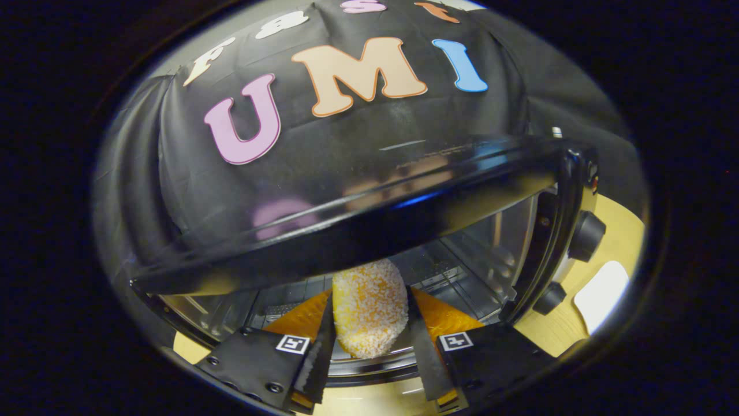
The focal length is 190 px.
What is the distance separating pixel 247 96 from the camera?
1.226 feet

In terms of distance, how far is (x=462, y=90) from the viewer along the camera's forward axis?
0.445m

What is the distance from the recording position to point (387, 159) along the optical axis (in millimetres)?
527

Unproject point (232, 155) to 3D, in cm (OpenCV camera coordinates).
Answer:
(-45.4, -22.1, 45.2)

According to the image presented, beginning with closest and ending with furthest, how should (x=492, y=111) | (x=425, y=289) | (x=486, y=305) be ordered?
(x=486, y=305) → (x=425, y=289) → (x=492, y=111)

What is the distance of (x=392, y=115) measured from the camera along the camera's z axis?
1.544 feet

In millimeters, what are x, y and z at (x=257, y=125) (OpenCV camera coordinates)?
(-354, -312, 428)

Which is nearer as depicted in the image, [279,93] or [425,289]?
[425,289]

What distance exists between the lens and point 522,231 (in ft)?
0.285

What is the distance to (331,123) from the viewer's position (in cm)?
45.8

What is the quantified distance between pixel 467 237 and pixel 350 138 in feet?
1.476

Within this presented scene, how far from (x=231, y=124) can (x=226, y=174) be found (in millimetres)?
197

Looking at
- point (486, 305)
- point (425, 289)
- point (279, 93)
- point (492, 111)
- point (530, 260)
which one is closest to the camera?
point (530, 260)

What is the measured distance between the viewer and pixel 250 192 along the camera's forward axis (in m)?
0.510

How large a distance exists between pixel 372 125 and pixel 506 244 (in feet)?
1.627

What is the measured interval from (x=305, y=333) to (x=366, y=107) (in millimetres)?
560

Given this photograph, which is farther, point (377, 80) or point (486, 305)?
point (377, 80)

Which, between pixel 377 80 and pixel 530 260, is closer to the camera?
pixel 530 260

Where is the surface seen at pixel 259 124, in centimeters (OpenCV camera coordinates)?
(-34.5, -31.5, 42.8)

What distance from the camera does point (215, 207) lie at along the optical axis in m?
0.505

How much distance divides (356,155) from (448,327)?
20.24 inches

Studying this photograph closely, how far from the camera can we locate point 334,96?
417 mm

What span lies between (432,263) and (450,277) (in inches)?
1.38
